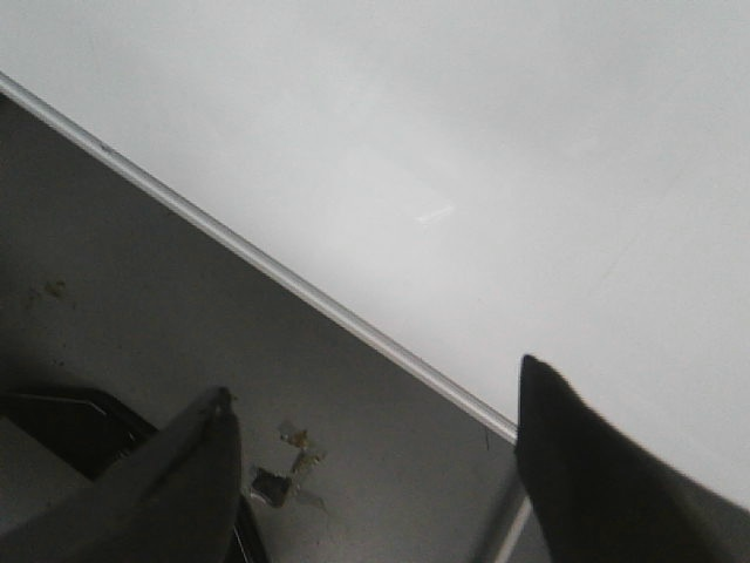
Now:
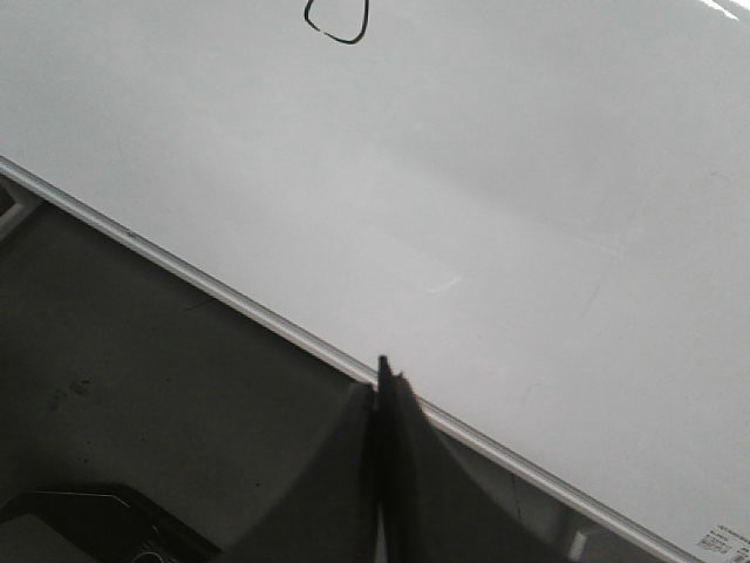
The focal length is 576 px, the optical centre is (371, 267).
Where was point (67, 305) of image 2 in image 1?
[41, 203]
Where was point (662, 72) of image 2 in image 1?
[731, 26]
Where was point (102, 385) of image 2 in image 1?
[78, 289]
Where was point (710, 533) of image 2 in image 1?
hidden
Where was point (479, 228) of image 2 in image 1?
[493, 182]
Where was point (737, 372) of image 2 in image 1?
[747, 360]
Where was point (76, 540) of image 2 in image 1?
[50, 443]
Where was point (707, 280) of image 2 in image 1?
[735, 264]
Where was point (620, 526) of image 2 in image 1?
hidden
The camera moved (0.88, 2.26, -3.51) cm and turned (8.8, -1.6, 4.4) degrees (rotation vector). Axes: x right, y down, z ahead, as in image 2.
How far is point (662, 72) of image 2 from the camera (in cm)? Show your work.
Same point in image 1: (731, 26)
Lens distortion: small
Corrected for the turn = (731, 26) rotated by (-8.8, 1.6, -4.4) degrees = (718, 95)
Shift in x = 718 - 662 = 56 px
Pixels from centre = 718 - 371 = 347 px
Depth = (focal length * move right - pixels from centre * move ahead) / shift = (576 * 0.88 - 347 * (-3.51)) / 56 = (506.88 - (-1217.97)) / 56 = 1724.85 / 56 = 30.8 cm
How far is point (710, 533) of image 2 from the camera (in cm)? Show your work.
Same point in image 1: hidden, so can't triangulate
Depth by eye ≈ 40.9 cm
